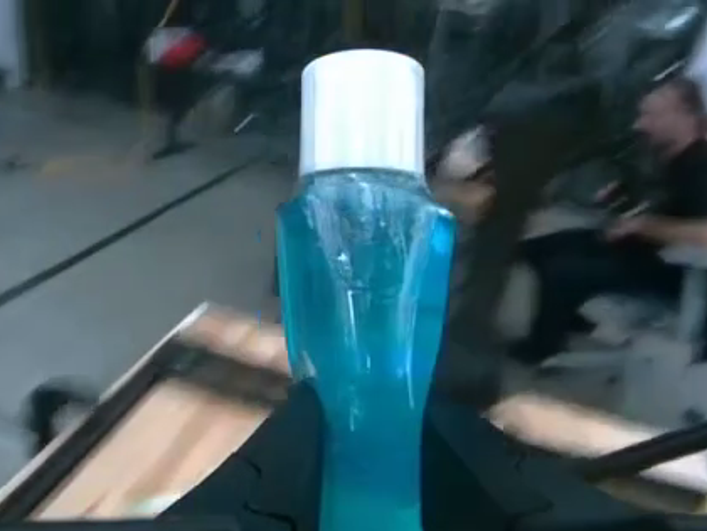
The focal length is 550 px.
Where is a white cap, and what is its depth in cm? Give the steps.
Pixel: (362, 115)
Edges: (302, 111), (423, 111)
Span in pixels = 423 − 302 = 121 px
Actual span ≈ 2.3 cm
Distance from the camera = focal length × actual span ÷ span in pixels = 550 × 2.3 ÷ 121 = 10.5 cm
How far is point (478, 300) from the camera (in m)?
0.552
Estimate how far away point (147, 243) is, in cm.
307.4
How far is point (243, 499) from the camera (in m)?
0.062
